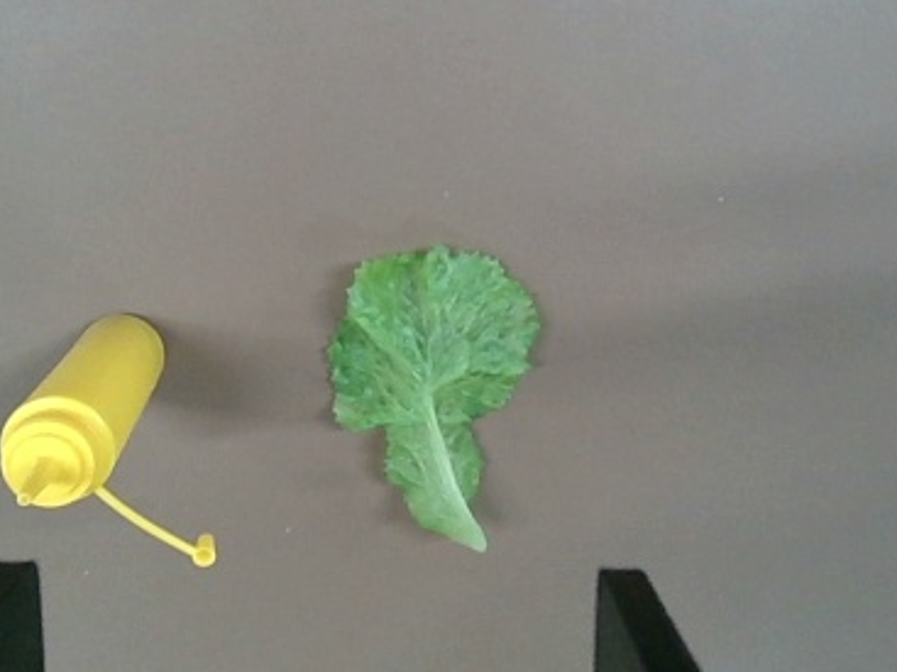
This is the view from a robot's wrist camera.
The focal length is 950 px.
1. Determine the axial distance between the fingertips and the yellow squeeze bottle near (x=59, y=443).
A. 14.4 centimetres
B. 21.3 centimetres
B. 21.3 centimetres
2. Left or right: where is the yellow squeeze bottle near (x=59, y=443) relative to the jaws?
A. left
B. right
A. left
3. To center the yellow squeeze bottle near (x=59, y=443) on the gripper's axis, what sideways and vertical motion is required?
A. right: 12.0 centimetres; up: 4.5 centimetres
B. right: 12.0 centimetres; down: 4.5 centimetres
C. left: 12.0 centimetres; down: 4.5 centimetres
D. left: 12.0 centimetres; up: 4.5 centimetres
C. left: 12.0 centimetres; down: 4.5 centimetres
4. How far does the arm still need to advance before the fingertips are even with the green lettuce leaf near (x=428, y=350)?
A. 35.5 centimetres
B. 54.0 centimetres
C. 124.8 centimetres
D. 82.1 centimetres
A. 35.5 centimetres
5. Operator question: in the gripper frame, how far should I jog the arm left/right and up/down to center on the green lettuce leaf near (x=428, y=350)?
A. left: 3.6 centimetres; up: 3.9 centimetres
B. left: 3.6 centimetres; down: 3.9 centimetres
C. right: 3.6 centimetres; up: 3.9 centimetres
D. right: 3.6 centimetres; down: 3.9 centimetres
D. right: 3.6 centimetres; down: 3.9 centimetres
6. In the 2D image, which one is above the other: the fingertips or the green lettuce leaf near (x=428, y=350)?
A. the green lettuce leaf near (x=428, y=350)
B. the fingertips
A. the green lettuce leaf near (x=428, y=350)
